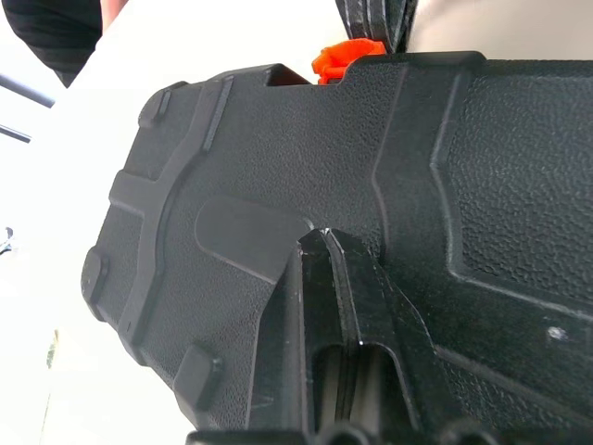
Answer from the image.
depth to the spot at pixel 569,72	8.4 centimeters
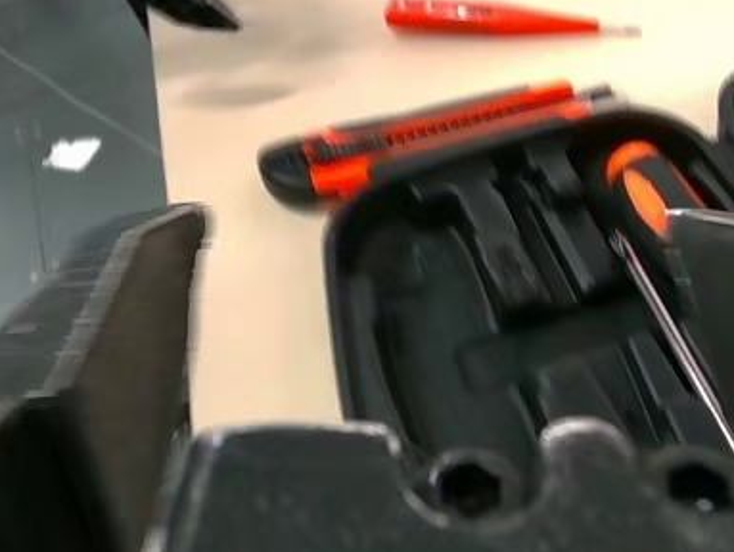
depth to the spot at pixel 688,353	22.2 centimeters
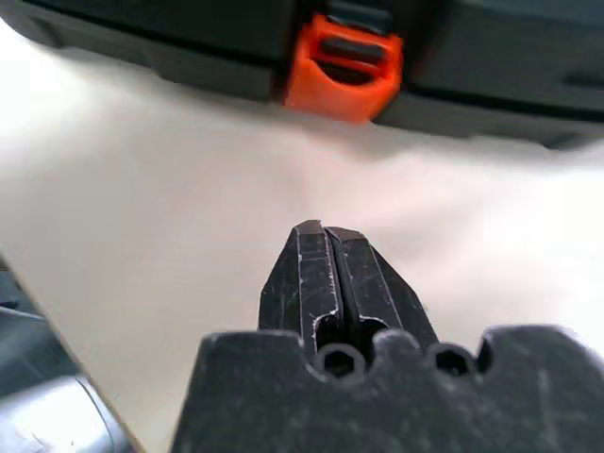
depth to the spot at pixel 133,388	10.6 centimeters
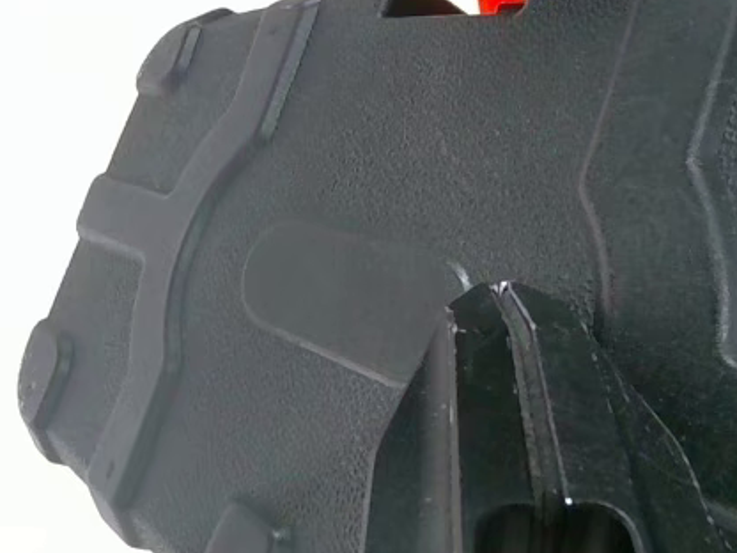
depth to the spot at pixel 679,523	5.8 centimeters
